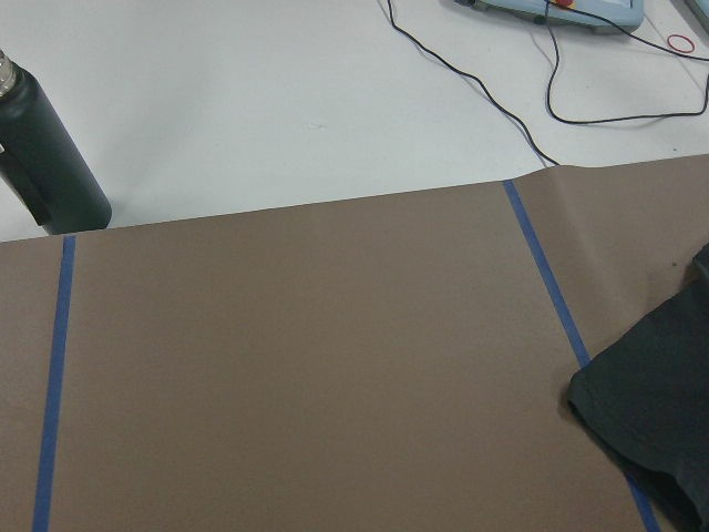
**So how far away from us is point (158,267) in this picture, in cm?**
Approximately 36.3 cm

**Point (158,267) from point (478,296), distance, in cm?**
Approximately 23.1 cm

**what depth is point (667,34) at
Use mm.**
Approximately 798 mm

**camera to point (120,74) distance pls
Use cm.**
Approximately 61.9 cm

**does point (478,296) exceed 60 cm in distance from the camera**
No

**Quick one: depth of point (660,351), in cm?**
Approximately 37.1 cm

